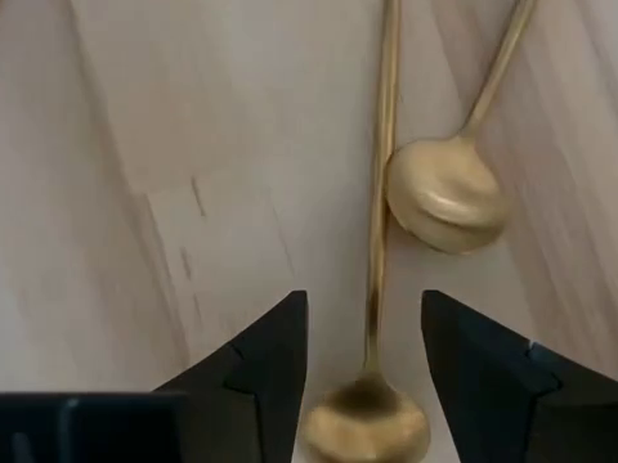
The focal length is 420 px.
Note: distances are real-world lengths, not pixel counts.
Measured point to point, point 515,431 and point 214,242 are 10.2 cm apart.
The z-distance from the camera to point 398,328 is 13.5 cm.
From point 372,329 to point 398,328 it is 0.9 cm.
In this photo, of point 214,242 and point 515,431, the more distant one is point 214,242.
